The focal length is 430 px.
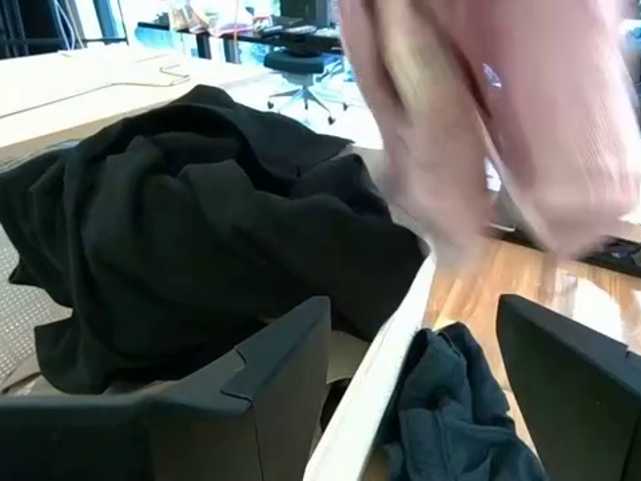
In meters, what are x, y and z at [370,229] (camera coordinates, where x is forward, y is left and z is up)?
(0.254, -0.030, 0.007)

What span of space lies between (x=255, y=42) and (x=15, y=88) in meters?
1.335

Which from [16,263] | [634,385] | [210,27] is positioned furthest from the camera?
[210,27]

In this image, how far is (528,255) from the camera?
0.731 m

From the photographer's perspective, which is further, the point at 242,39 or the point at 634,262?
the point at 242,39

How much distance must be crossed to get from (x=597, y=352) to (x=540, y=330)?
1.2cm

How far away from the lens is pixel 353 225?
9.90 inches

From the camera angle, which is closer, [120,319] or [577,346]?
[577,346]

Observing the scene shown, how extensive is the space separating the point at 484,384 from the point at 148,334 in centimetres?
33.1

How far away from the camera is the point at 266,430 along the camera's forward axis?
0.212ft

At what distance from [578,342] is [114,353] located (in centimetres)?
27.3

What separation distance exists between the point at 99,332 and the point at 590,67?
281 mm

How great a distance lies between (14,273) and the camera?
33.4 centimetres

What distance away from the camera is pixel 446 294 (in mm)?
640

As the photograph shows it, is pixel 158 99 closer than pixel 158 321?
No

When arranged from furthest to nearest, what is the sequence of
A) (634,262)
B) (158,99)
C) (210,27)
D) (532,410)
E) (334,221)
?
(210,27) > (158,99) > (634,262) > (334,221) > (532,410)

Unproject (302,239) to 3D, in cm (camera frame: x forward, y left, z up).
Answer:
(24.7, 0.9, 0.0)

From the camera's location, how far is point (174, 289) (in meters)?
0.260

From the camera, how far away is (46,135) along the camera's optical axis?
963 mm

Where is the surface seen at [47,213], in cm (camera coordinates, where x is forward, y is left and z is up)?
(27.5, 16.2, 1.6)

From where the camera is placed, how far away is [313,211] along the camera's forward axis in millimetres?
245

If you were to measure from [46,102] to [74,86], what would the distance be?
173 millimetres

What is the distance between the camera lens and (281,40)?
2276 millimetres
